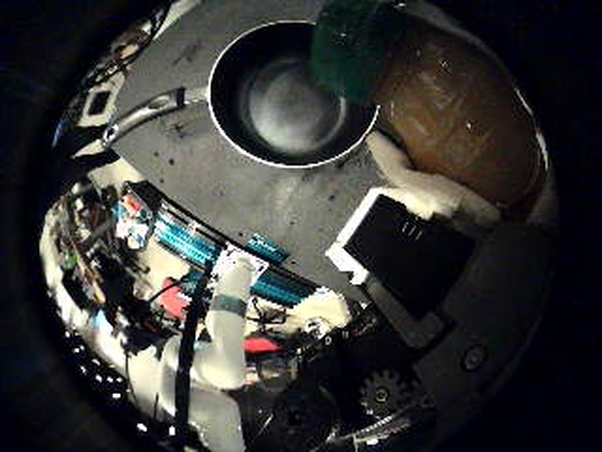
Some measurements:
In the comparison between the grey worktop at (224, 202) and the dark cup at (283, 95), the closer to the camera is the dark cup.
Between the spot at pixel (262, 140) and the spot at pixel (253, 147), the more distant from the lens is the spot at pixel (262, 140).
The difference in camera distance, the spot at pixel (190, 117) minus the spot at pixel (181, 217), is -0.159 meters.
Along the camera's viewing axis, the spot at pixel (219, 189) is 0.237 meters out.
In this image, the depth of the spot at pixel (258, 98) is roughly 0.176 meters.
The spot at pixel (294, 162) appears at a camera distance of 0.161 meters.
